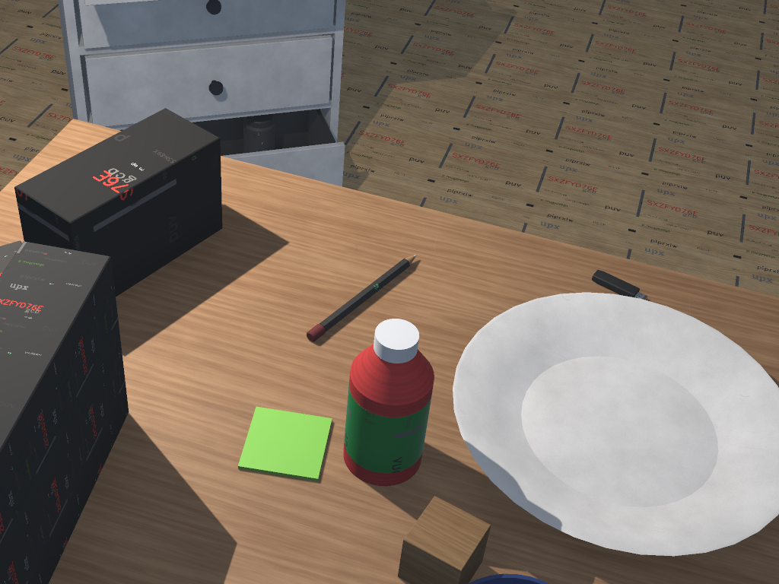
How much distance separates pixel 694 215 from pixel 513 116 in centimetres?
49.9

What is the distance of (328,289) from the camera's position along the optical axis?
952 millimetres

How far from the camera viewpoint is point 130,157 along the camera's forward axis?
2.962 ft

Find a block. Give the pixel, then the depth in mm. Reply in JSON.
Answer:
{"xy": [443, 546], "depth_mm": 712}

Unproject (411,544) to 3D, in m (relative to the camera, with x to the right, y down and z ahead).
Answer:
(0.014, 0.164, 0.711)

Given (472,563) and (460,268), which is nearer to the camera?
(472,563)

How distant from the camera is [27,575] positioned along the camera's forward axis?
0.673 meters

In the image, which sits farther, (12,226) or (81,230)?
(12,226)

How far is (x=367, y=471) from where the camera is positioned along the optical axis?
0.791 m

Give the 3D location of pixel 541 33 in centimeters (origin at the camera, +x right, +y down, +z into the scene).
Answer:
(40.3, -68.8, 290.9)

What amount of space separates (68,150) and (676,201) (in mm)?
1622

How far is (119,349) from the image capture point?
0.780 m

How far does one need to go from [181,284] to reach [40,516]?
0.994ft

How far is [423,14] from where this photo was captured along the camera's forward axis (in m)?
2.930

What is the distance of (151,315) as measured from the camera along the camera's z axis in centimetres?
91.0

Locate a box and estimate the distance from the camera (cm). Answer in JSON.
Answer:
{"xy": [130, 197], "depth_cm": 87.7}

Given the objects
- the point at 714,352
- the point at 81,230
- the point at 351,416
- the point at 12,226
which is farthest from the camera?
the point at 12,226

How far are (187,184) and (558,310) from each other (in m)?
0.332

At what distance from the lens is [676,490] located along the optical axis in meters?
0.812
